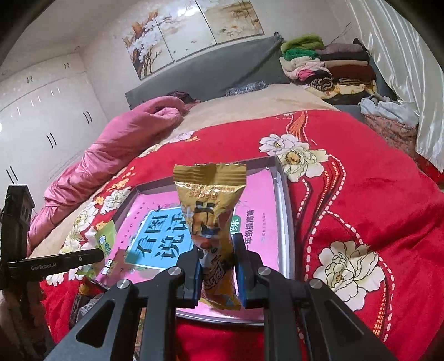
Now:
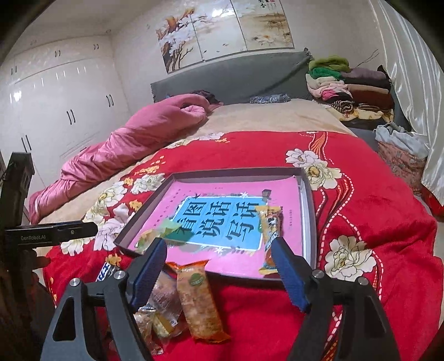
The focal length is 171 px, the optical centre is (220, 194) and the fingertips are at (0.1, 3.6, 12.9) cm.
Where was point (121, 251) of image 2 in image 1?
[89, 280]
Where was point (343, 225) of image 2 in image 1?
[336, 226]
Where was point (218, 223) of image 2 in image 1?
[177, 241]
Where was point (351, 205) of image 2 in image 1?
[344, 196]
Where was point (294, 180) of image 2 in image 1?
[267, 172]
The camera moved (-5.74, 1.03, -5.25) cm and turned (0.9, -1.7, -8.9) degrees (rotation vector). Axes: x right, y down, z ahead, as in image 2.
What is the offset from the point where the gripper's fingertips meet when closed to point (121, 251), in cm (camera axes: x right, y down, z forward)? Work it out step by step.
Match in image 1: (89, 280)
Lens distortion: too large to triangulate
Depth by eye ≈ 24.7 cm
Right of the camera ≈ -17.1 cm
Down from the camera ≈ 9.9 cm
From the fingertips = (right, down, depth) - fingertips = (-17.1, 9.9, 24.7) - (0.1, 3.6, 12.9) = (-17.2, 6.3, 11.8) cm
If I closed now, would that point be between the fingertips? no
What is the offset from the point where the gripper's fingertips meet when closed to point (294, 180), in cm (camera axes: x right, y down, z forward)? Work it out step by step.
Match in image 1: (267, 172)
Lens distortion: too large to triangulate
Depth by eye ≈ 30.2 cm
Right of the camera ≈ 14.0 cm
Down from the camera ≈ -2.7 cm
From the fingertips = (right, down, depth) - fingertips = (14.0, -2.7, 30.2) - (0.1, 3.6, 12.9) = (13.9, -6.3, 17.3) cm
If I closed now, would that point be between the fingertips? no
